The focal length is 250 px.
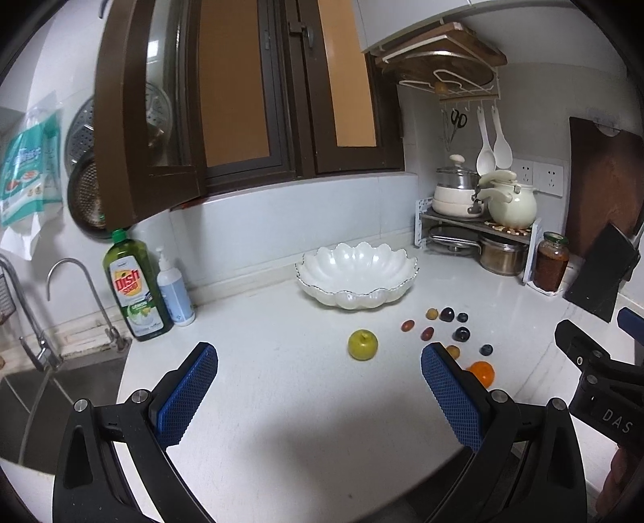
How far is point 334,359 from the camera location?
1.267 ft

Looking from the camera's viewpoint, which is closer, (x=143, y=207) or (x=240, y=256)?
(x=143, y=207)

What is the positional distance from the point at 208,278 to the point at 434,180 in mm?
828

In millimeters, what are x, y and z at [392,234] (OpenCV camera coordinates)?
(244, -129, 798)

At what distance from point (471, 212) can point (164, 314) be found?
2.785ft

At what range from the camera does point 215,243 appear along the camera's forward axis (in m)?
0.573

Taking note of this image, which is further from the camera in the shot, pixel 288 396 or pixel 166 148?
pixel 166 148

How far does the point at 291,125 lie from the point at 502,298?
0.740 m

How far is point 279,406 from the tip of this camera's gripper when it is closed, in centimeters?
23.7

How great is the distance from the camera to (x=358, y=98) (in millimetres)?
670

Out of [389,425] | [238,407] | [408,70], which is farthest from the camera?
[408,70]

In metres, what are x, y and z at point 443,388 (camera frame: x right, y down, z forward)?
(0.050, 0.047, 0.083)

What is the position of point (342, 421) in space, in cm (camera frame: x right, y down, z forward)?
(2.9, 18.9, 27.6)

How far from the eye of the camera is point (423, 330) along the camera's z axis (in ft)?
1.385

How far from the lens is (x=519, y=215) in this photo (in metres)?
0.483

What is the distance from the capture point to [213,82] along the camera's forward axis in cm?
52.7

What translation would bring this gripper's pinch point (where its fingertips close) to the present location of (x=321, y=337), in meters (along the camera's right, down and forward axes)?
(0.005, 0.083, 0.311)

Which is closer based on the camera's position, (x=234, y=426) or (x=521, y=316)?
(x=234, y=426)

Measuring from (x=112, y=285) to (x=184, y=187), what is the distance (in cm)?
25.7

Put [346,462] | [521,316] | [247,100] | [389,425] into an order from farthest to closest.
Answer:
[247,100]
[521,316]
[389,425]
[346,462]

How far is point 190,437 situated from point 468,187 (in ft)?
2.797

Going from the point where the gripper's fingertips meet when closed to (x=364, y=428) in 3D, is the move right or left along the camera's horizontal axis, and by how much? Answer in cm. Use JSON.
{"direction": "right", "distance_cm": 5.6}

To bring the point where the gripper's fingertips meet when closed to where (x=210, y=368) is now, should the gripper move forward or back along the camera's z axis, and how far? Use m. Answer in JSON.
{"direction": "back", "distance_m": 0.033}

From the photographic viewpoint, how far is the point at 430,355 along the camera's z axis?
0.328 ft

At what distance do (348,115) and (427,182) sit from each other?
368 millimetres

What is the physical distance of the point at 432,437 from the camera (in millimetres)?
230

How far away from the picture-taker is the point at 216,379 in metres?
0.354
